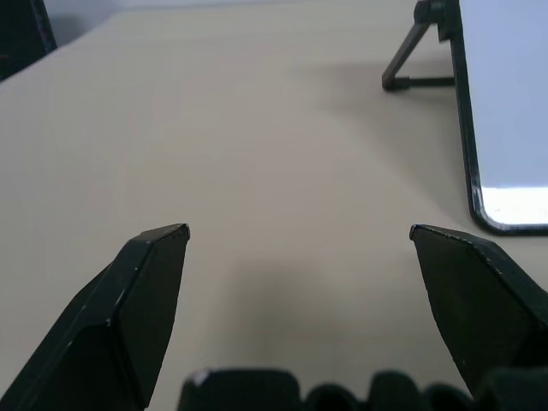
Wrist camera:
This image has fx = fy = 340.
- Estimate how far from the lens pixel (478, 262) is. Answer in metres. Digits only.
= 0.072
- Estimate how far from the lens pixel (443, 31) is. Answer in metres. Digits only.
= 0.201
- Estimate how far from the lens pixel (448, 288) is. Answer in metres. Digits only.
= 0.082
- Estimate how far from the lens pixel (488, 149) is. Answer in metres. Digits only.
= 0.165
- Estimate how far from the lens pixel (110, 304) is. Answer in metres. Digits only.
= 0.060
